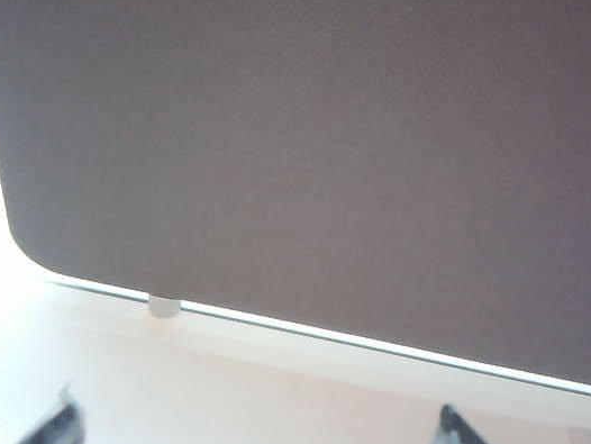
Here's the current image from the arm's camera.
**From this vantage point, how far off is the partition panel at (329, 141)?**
27.0cm

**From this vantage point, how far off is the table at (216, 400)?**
33.0cm

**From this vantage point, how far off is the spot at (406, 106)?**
25.4cm

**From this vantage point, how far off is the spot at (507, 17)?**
22.4cm

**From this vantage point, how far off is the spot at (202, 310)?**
38.7cm

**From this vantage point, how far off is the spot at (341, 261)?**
32.2cm

